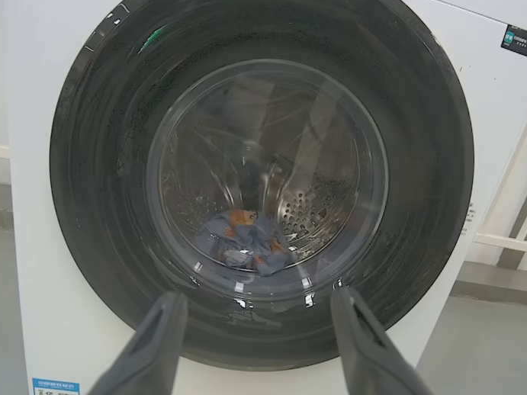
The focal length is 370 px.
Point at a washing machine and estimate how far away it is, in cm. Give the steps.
Position in the image: (268, 114)
Edges: (14, 208), (484, 208)
Size in pixels = 484 - 14 = 470 px
Actual size: about 56.5 cm
Distance = focal length * actual size / size in pixels = 370 * 56.5 / 470 = 44.5 cm
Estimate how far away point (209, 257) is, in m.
0.508
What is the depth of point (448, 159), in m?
0.402
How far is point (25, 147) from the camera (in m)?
0.385
